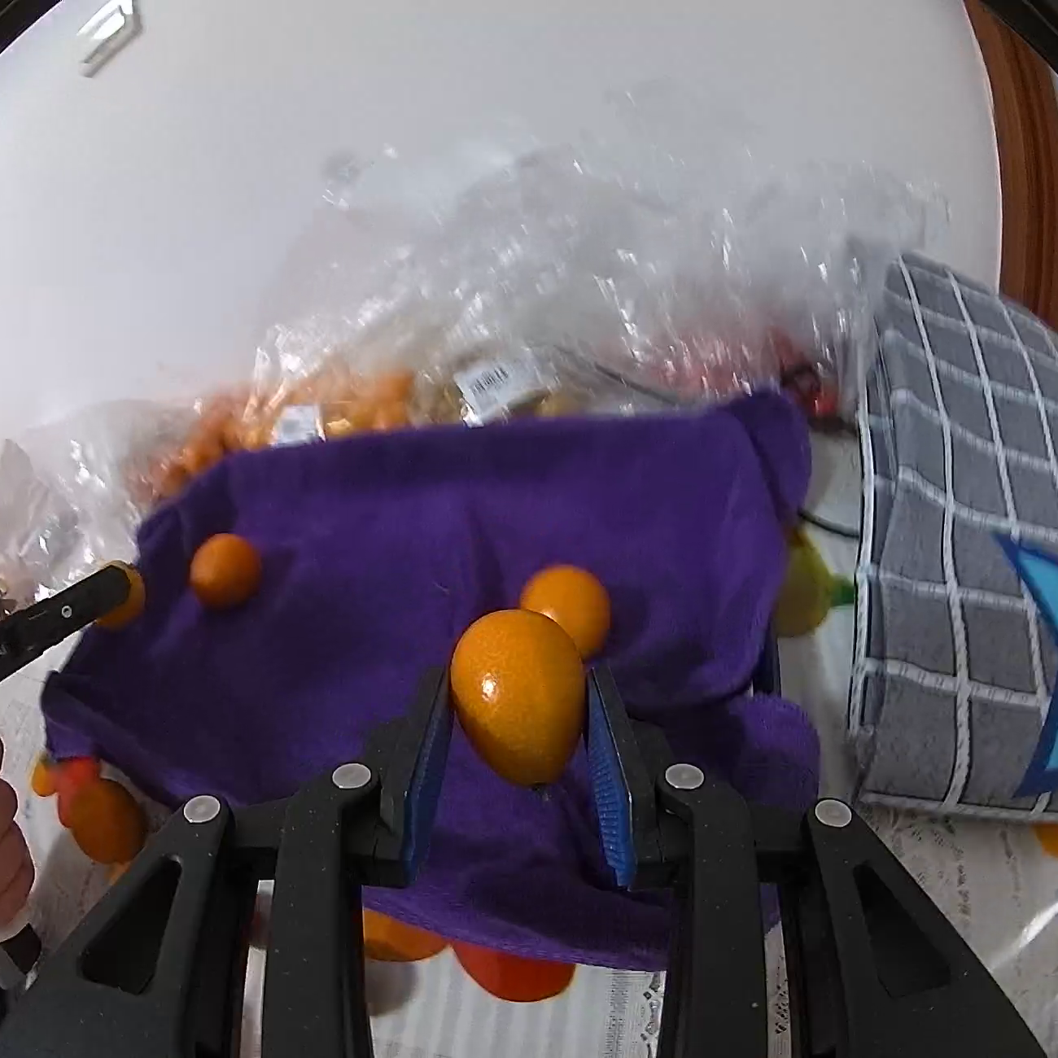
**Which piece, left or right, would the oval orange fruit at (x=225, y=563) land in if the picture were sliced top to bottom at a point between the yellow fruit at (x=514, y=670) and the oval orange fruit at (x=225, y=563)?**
Left

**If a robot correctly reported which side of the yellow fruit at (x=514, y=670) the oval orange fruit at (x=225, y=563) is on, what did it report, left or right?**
Left

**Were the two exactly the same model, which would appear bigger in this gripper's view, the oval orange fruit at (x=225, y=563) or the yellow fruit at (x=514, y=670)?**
The yellow fruit

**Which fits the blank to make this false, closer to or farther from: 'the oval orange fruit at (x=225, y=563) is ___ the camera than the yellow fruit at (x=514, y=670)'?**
Closer to

